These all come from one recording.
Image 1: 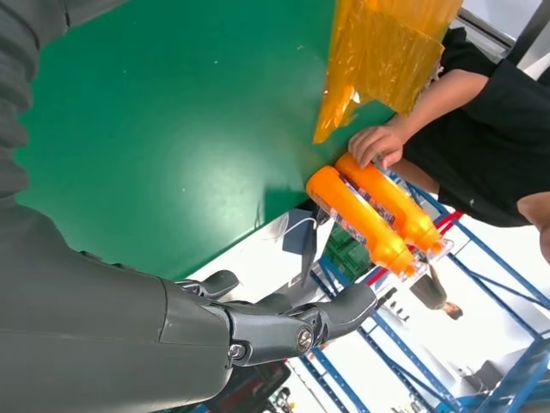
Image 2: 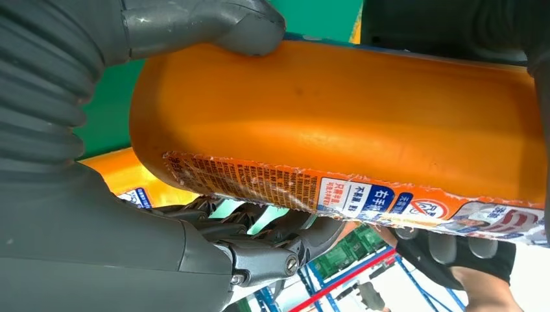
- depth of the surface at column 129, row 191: 29.2cm
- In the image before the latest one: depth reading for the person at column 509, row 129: 70.2cm
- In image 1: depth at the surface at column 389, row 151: 59.9cm
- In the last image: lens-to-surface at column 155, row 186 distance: 30.6cm
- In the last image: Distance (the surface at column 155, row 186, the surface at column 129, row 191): 2.7cm
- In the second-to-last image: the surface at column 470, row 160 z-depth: 79.2cm
